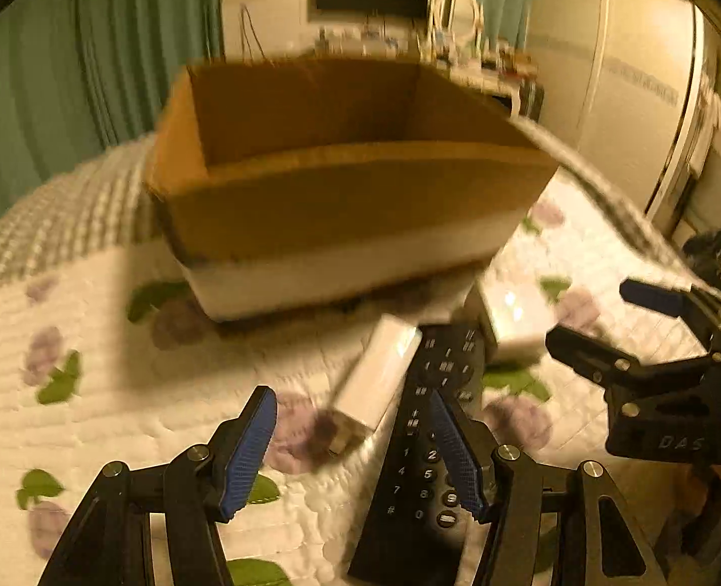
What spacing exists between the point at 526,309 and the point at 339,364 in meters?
0.12

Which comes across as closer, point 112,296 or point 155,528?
point 155,528

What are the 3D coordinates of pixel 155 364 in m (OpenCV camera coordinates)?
(-0.113, 0.038, 0.141)

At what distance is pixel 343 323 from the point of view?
0.18m

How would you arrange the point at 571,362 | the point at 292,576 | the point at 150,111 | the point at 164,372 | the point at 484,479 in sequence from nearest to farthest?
the point at 484,479 → the point at 292,576 → the point at 571,362 → the point at 164,372 → the point at 150,111

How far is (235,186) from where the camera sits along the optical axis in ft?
0.28

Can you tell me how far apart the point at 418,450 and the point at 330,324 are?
8.6cm

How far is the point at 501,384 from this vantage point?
15.4 centimetres

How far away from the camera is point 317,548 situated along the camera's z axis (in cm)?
9.8

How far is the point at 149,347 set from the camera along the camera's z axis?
0.15 meters

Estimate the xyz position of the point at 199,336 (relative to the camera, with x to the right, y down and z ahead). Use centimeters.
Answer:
(-9.1, 2.3, 15.8)

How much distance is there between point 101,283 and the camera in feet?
0.54

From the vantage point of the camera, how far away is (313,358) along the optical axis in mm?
161

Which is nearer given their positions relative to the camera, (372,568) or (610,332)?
(372,568)

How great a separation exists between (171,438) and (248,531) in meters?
0.06

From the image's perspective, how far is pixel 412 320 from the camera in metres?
0.18

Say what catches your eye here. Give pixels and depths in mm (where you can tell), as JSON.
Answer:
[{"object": "brown cardboard box", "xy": [342, 210], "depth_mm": 114}, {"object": "white square block", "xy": [514, 315], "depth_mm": 165}, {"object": "black remote", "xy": [424, 452], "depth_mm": 118}, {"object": "slim white block", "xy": [378, 371], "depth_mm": 129}, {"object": "wardrobe", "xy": [630, 94]}]

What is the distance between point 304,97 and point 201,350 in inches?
8.53
